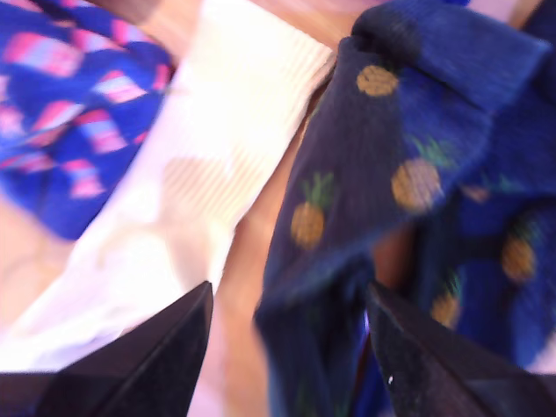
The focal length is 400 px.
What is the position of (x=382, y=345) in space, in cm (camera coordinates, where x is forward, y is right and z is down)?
(11.6, 3.1, 4.0)

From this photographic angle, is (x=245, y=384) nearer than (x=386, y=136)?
No

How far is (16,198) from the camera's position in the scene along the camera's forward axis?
209 mm

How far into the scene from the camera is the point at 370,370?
18.1cm

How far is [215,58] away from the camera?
192 millimetres

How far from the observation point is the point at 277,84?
0.183 m

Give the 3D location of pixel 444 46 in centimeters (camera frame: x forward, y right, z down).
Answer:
(13.5, 5.7, -5.5)

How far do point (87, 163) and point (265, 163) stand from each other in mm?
89

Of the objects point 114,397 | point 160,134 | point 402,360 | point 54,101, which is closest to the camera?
point 114,397

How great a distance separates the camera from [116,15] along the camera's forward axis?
8.05 inches

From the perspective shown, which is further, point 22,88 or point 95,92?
point 95,92

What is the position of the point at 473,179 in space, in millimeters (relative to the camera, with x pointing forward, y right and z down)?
(157, 77, -11)

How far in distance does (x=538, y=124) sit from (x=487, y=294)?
66 millimetres

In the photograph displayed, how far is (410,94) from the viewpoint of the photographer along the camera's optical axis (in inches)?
5.50

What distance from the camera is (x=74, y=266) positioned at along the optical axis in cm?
18.7

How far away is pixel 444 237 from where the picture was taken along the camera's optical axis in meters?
0.165

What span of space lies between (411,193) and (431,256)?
2.19 inches

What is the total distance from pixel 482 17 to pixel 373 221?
3.07 inches

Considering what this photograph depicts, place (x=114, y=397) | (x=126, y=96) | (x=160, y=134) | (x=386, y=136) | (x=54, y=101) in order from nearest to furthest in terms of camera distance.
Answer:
1. (x=114, y=397)
2. (x=386, y=136)
3. (x=54, y=101)
4. (x=126, y=96)
5. (x=160, y=134)

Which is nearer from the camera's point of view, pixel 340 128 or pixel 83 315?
pixel 340 128

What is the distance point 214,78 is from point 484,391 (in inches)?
6.72

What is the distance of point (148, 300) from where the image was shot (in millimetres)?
194

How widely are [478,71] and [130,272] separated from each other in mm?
166
